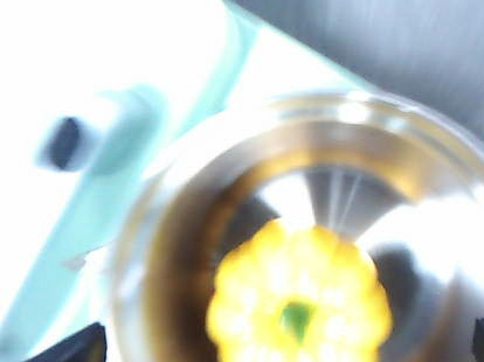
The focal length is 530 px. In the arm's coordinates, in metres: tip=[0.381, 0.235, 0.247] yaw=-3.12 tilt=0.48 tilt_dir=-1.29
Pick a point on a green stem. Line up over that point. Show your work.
Green stem: pixel (298, 315)
Going straight down, the gripper lands at: (321, 303)
Gap right in the image ≈ -0.009 m
Gap up in the image ≈ -0.005 m
Image right, in the arm's axes = (cos(yaw), sin(yaw)) = (cos(-3.12), sin(-3.12)) = (-1.000, -0.022)
Image up, in the arm's axes = (-sin(yaw), cos(yaw)) = (0.022, -1.000)
Move = gap right * image right + gap up * image up = -0.009 * (-1.000, -0.022) + (-0.005) * (0.022, -1.000) = (0.009, 0.005) m
Goal = tip + move = (0.381, 0.235) + (0.009, 0.005) = (0.390, 0.240) m
Distance to move = sqrt(0.009^2 + 0.005^2) = 0.010 m
Lined up to begin with (within 0.02 m)? 0.010 < 0.02, so yes
